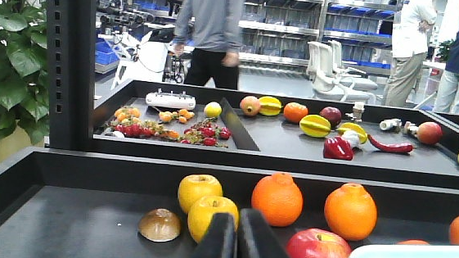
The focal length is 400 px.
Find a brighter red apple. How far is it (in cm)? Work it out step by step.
Pixel: (429, 131)
Edge pixels: (429, 122), (429, 144)
Span in pixels = 144 − 122 = 22 px
True span ≈ 7.1 cm
Distance from the camera = focal length × true span / span in pixels = 400 × 7.1 / 22 = 129.1 cm
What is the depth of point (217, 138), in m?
1.141
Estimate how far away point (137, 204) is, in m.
0.735
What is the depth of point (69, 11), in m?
0.717
